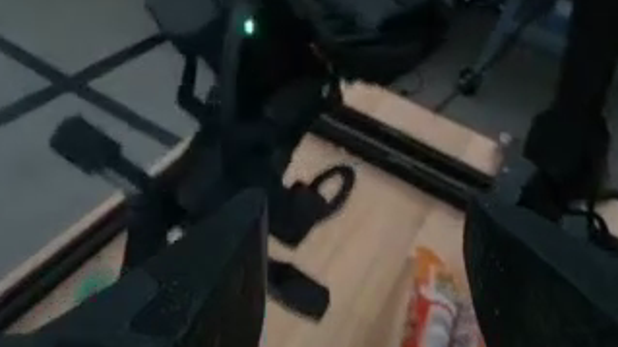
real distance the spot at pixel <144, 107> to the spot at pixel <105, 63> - 1.0 ft
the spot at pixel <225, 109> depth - 1.1 ft
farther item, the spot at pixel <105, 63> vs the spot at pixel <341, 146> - the spot at pixel <105, 63>
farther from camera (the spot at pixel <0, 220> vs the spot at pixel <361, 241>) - the spot at pixel <0, 220>
